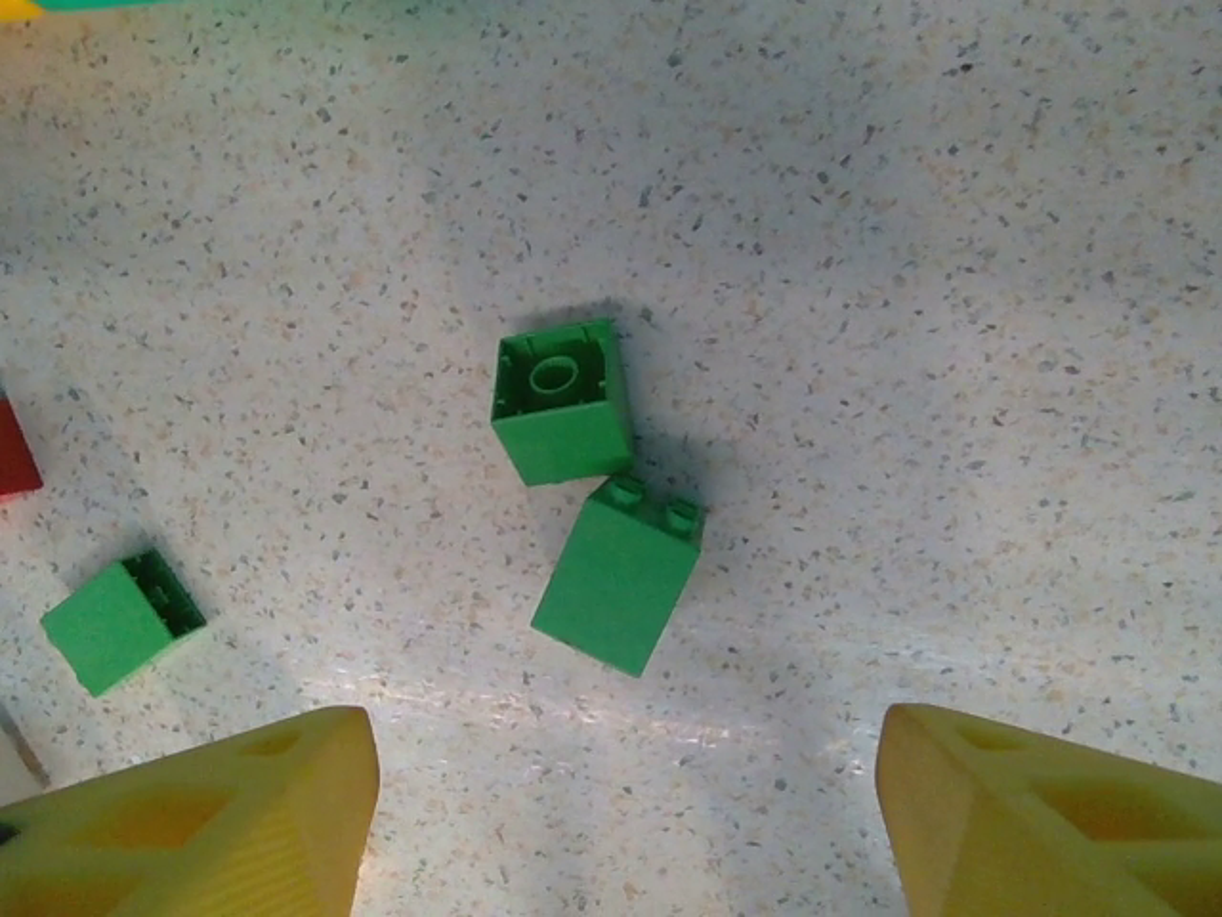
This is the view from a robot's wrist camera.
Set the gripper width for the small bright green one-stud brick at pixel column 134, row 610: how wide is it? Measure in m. around 0.041 m
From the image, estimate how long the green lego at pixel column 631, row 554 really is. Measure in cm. around 4.4 cm
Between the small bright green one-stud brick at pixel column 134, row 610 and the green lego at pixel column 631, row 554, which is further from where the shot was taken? the small bright green one-stud brick
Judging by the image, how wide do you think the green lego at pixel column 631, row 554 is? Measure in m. around 0.031 m
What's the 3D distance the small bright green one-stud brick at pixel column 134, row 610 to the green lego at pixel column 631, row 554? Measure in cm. around 16.2 cm
